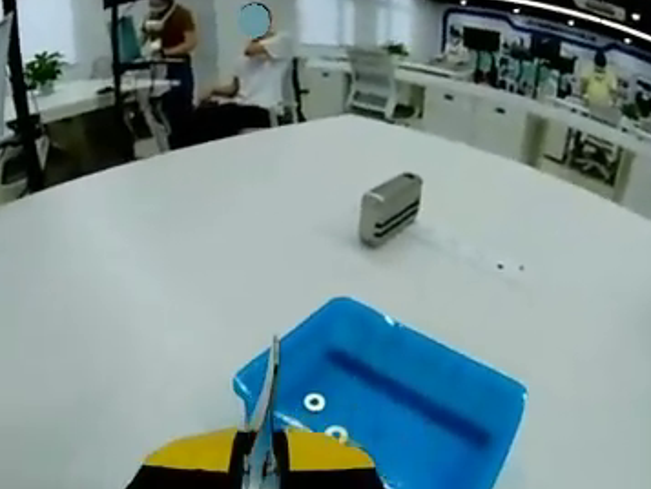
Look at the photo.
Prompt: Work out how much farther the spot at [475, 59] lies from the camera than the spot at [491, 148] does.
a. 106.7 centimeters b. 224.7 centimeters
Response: b

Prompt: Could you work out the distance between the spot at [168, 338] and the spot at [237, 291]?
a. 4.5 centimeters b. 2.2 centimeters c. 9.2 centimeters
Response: c

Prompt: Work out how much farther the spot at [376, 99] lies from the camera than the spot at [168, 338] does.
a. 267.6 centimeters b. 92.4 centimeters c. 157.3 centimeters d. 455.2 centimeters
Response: a

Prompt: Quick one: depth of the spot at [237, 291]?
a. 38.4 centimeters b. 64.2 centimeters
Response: a

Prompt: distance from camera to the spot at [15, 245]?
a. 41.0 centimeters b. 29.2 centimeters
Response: a

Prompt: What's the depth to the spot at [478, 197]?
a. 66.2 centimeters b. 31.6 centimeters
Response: a

